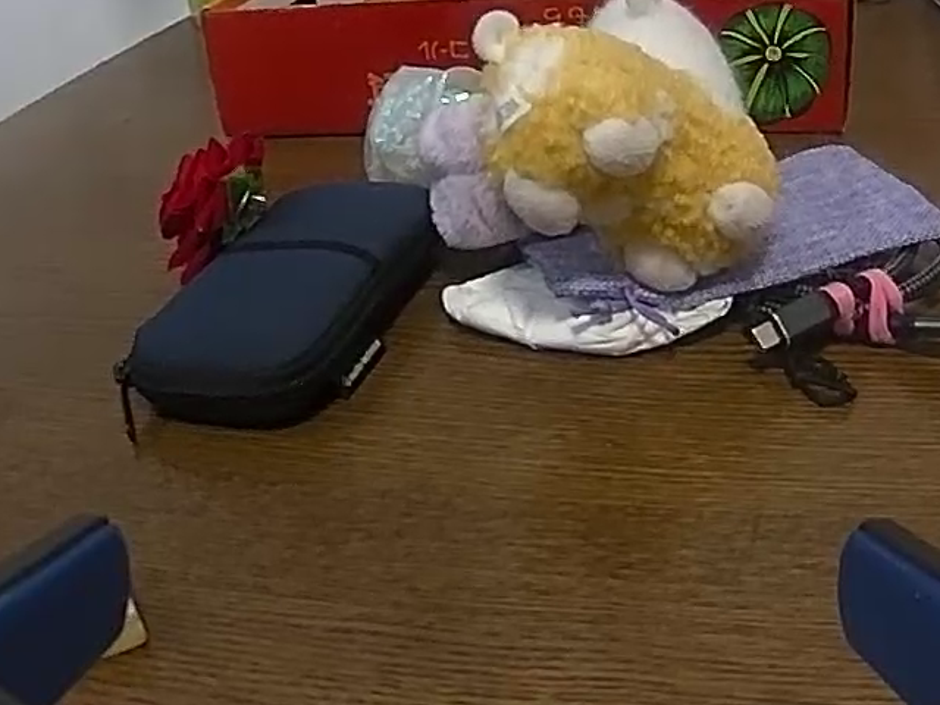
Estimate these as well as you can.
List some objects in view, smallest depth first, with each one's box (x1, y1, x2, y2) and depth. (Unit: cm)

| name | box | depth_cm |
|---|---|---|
| dark blue zippered case | [115, 181, 438, 436] | 33.8 |
| red rose | [159, 137, 263, 282] | 38.5 |

